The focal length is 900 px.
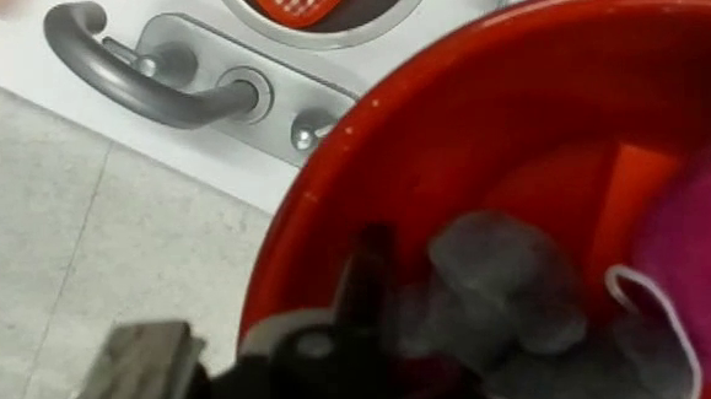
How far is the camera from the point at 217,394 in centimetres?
11.7

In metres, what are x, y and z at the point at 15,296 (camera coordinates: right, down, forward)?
(-0.425, 0.121, 1.227)

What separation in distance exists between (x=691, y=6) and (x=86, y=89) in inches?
21.92

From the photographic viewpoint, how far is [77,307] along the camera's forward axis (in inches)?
47.91

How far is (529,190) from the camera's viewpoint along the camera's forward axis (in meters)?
0.191

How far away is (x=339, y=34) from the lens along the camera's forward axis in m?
0.611

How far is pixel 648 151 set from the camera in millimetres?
185

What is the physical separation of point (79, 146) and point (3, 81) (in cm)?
52.8

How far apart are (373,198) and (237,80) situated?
1.439 ft

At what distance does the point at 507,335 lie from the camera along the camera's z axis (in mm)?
170

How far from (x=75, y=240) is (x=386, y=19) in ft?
2.365

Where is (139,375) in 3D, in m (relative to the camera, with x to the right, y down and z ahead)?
(-0.024, 0.020, 0.110)

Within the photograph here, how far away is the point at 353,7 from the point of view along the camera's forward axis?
2.029 ft

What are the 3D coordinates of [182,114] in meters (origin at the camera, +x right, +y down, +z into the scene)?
(-0.089, -0.045, 0.490)

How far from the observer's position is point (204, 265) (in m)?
1.177

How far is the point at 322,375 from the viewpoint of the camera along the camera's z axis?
0.110m
